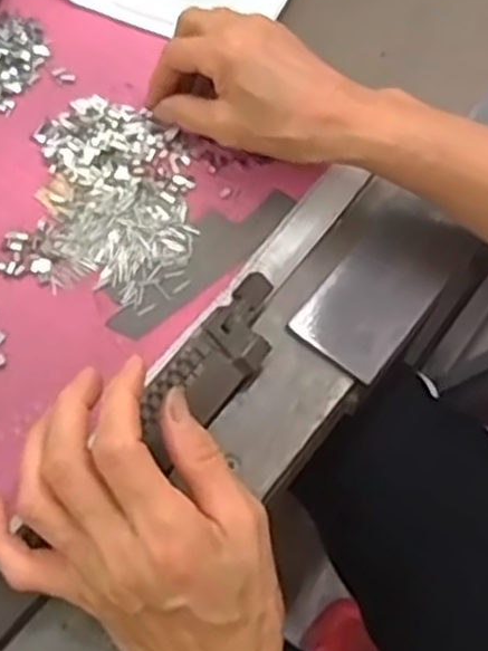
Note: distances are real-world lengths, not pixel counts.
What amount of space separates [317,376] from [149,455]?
0.430 ft

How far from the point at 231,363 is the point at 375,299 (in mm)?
93

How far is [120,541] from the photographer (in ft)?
1.066

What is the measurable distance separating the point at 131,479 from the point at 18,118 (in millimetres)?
249

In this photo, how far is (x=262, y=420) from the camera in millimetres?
420

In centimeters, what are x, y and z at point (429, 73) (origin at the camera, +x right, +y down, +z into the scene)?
(12.1, -16.6, 53.3)

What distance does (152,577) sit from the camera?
1.065ft

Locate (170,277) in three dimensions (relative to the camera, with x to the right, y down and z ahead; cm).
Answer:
(-3.9, -2.6, 43.3)

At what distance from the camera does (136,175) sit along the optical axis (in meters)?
0.452

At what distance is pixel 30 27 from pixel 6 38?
19 millimetres

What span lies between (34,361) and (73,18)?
0.234 m

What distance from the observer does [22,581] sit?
0.339m

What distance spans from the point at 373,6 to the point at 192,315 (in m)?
0.273

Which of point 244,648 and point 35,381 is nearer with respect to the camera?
point 244,648

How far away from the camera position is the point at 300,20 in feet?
1.754

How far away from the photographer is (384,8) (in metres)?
0.548

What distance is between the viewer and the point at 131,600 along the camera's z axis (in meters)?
0.329

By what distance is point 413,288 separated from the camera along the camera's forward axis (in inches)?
18.02

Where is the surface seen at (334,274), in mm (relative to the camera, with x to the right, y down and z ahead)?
(48, -29, 453)
